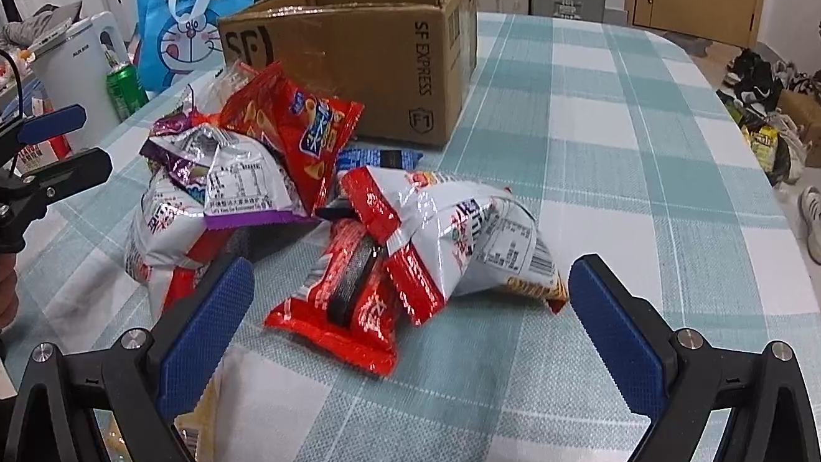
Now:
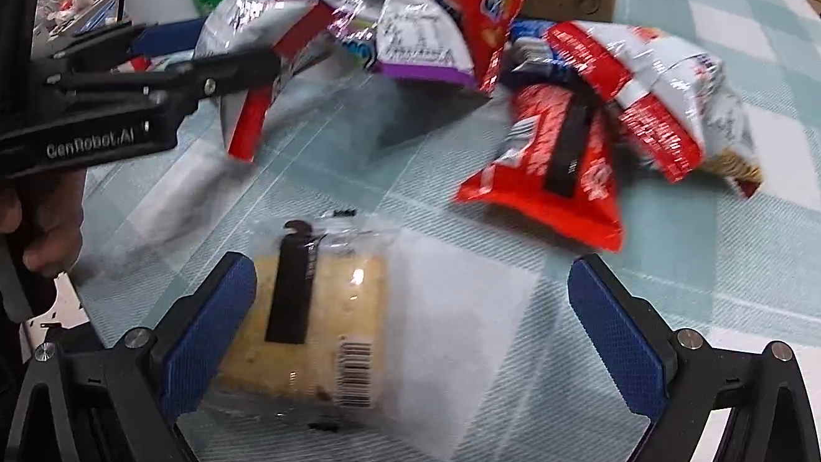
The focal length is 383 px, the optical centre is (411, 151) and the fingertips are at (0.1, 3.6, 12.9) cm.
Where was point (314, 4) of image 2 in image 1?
[164, 151]
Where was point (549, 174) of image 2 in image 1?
[330, 309]
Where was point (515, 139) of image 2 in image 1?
[313, 274]
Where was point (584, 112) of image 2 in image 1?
[368, 252]
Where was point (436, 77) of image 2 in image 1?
[255, 221]
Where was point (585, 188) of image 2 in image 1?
[360, 322]
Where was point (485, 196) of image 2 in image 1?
[287, 323]
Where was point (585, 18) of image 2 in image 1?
[419, 137]
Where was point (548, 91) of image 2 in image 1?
[350, 227]
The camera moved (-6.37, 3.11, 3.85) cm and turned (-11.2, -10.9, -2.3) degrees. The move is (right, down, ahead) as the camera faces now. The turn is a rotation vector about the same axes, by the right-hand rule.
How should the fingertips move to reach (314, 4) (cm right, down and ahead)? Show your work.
Same point in image 1: (164, 151)
Lens distortion: too large to triangulate
Depth by eye ≈ 18.5 cm
Right of the camera ≈ -5.1 cm
Down from the camera ≈ -7.7 cm
Offset = (right, down, depth) − fingertips = (-5.1, -7.7, 18.5) − (0.1, 3.6, 12.9) = (-5.2, -11.3, 5.6) cm
Between the fingers? no
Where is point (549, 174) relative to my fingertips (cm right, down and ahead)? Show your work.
Same point in image 1: (330, 309)
Lens distortion: too large to triangulate
Depth by eye ≈ 15.1 cm
Right of the camera ≈ 5.7 cm
Down from the camera ≈ 0.9 cm
Offset = (right, down, depth) − fingertips = (5.7, 0.9, 15.1) − (0.1, 3.6, 12.9) = (5.6, -2.7, 2.2) cm
Between the fingers? no
